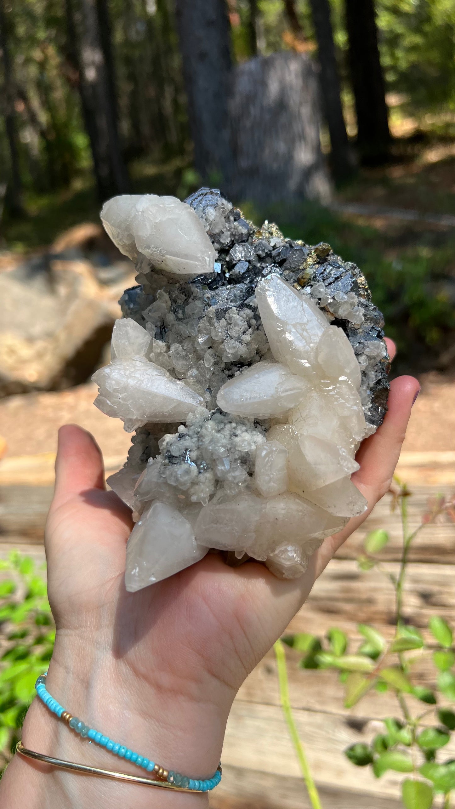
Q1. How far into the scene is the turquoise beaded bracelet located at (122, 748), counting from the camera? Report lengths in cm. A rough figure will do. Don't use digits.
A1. Twenty-four centimetres

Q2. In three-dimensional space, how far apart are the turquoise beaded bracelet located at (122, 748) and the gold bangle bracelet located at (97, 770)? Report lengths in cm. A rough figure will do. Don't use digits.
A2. One centimetre

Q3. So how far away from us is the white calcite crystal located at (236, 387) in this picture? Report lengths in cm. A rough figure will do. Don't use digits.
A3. Twenty-six centimetres

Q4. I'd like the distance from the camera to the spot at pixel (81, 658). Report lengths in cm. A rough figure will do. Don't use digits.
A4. Twenty-six centimetres

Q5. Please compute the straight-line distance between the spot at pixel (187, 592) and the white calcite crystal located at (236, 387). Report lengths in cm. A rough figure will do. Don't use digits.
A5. Six centimetres

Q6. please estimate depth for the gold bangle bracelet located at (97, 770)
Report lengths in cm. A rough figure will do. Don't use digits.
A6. Twenty-four centimetres

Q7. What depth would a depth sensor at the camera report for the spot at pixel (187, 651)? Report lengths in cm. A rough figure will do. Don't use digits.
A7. Twenty-four centimetres

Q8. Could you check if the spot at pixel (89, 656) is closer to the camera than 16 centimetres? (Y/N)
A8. N

